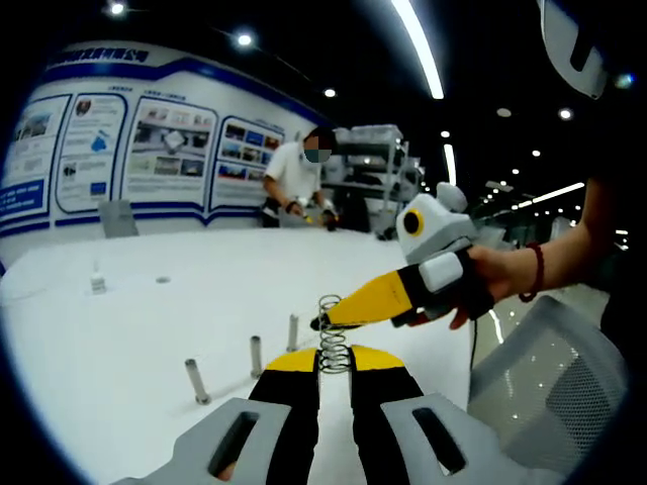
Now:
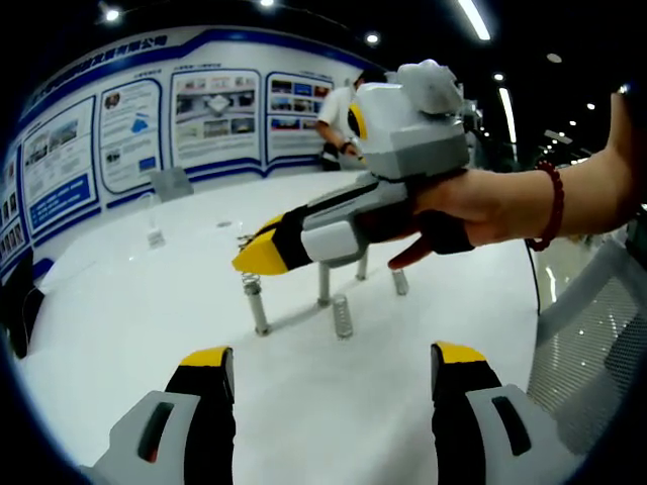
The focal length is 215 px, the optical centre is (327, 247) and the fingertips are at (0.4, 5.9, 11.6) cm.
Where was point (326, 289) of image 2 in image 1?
[258, 361]
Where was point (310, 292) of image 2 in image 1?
[244, 365]
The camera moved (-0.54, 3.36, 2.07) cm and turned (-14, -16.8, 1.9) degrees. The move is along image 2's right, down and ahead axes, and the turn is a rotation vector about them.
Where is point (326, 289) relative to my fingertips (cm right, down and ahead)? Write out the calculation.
In image 1: (258, 361)
Lens distortion: too large to triangulate
Depth by eye: about 22.7 cm
Right of the camera = (x - centre x) * depth / focal length = (326 - 327) * 22.7 / 215 = -0.1 cm
Down from the camera = (y - centre y) * depth / focal length = (289 - 247) * 22.7 / 215 = 4.4 cm
From the fingertips = (right, down, depth) - fingertips = (-0.1, 4.4, 22.7) - (0.4, 5.9, 11.6) = (-0.5, -1.5, 11.1) cm
Between the fingers? no
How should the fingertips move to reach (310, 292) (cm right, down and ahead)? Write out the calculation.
In image 1: (244, 365)
Lens distortion: too large to triangulate
Depth by eye: about 25.7 cm
Right of the camera = (x - centre x) * depth / focal length = (310 - 327) * 25.7 / 215 = -2.0 cm
Down from the camera = (y - centre y) * depth / focal length = (292 - 247) * 25.7 / 215 = 5.4 cm
From the fingertips = (right, down, depth) - fingertips = (-2.0, 5.4, 25.7) - (0.4, 5.9, 11.6) = (-2.4, -0.5, 14.1) cm
Between the fingers? no
